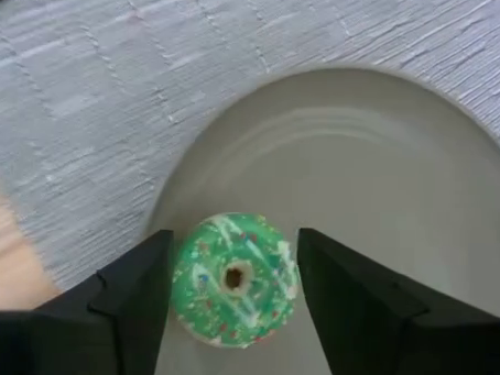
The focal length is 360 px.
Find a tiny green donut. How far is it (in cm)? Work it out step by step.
Location: (237, 275)
Opposite edges: (235, 213), (235, 346)
Size in pixels = 346 - 213 = 133 px
True size ~ 4.8 cm
Distance = focal length * true size / size in pixels = 360 * 4.8 / 133 = 13.0 cm
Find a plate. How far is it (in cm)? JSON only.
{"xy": [344, 153], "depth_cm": 16.8}
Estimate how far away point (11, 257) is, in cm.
13.1
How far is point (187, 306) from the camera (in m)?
0.125
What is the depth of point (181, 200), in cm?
13.5
